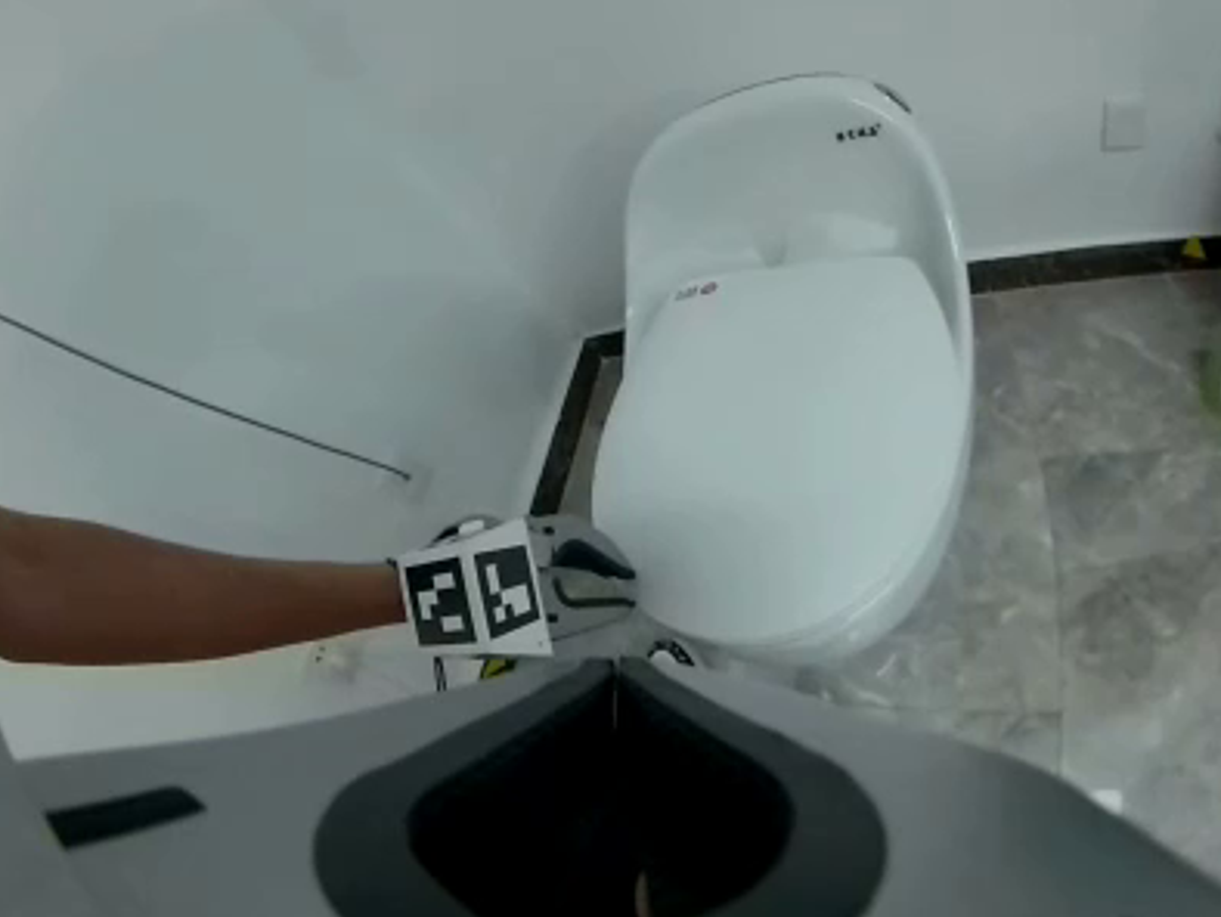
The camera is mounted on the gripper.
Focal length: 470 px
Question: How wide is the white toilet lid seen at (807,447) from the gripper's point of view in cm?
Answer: Maybe 38 cm.

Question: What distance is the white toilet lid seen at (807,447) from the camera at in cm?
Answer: It's about 42 cm away.

